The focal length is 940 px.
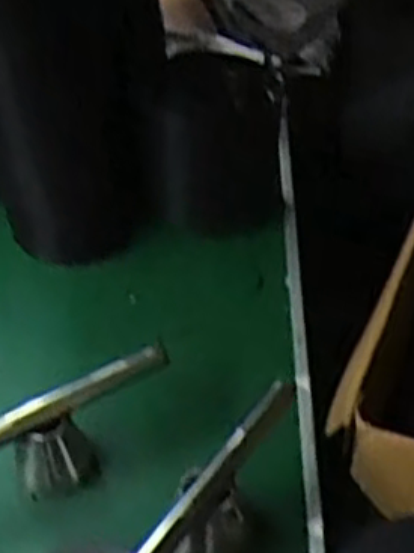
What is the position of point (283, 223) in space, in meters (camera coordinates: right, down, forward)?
(0.070, -0.047, 0.878)

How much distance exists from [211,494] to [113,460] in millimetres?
114

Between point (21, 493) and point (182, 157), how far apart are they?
33.7 centimetres

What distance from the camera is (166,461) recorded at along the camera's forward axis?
0.692 meters

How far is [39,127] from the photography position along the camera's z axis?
0.805 metres

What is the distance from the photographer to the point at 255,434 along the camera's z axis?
0.624 meters

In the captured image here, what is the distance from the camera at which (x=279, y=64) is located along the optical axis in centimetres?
98.5

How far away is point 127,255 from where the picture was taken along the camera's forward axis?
0.855 m

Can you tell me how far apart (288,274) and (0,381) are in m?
0.270

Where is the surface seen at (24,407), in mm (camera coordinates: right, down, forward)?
(-126, 91, 639)

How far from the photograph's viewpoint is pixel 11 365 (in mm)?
753

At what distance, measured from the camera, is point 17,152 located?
81.6 centimetres

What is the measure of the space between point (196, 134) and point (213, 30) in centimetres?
19.4

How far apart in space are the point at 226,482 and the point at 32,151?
364 millimetres

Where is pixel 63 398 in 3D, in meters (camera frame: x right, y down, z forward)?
(-0.101, 0.086, 0.654)

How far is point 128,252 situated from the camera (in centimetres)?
85.6

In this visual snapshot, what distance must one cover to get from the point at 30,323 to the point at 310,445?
10.29 inches

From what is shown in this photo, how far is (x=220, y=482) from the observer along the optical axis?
59.3cm
